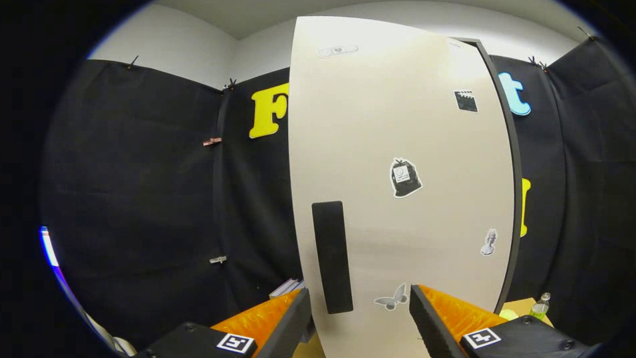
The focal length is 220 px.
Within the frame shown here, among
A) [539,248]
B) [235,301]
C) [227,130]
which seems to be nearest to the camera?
[539,248]

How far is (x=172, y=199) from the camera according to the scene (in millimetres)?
869

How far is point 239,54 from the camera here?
1.392 metres

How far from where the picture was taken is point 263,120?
3.716 feet

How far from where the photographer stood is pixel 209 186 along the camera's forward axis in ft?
3.663

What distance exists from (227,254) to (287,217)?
0.440 metres

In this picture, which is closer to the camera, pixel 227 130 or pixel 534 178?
pixel 534 178

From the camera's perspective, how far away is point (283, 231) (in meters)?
1.008

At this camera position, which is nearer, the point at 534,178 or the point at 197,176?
the point at 534,178

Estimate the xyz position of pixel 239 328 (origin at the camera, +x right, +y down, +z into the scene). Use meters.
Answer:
(-0.045, 0.084, 0.081)

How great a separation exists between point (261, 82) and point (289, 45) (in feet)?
1.235

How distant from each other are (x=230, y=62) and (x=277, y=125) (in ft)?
3.135

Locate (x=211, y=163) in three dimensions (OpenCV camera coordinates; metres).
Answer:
(-0.619, -0.114, 1.152)

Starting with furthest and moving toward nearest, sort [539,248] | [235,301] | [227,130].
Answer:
1. [227,130]
2. [235,301]
3. [539,248]

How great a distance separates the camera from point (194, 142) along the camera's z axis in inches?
41.60

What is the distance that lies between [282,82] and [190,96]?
55.5 centimetres

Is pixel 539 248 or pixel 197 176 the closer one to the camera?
pixel 539 248

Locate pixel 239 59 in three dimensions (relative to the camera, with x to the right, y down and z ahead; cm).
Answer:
(-65.9, -106.4, 137.5)

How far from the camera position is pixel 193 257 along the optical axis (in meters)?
0.887

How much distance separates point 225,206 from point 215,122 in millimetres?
594

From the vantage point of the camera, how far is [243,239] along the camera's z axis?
42.38 inches

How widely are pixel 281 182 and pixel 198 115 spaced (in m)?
0.704

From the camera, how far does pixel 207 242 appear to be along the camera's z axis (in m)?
1.001
